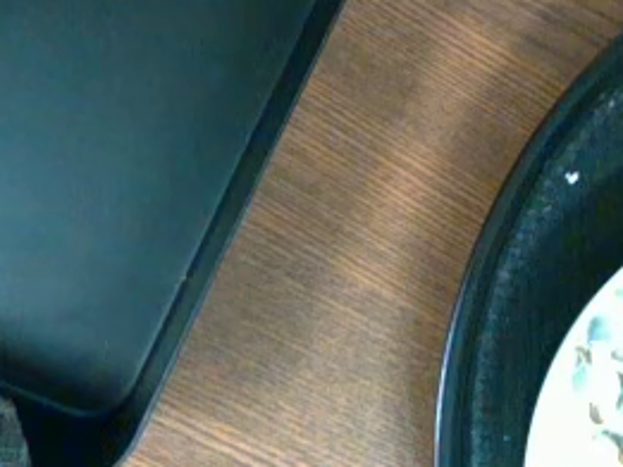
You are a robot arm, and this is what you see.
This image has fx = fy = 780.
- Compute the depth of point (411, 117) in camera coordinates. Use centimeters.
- It's roughly 26.2 centimeters from the lens.
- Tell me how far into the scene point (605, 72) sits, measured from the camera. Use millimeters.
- Around 248 millimeters.
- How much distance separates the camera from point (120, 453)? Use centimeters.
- 22.9 centimeters or so.
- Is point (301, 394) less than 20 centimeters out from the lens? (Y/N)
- N
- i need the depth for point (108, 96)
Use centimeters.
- Estimated at 25.7 centimeters.
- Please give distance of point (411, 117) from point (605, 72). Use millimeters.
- It comes to 67 millimeters.
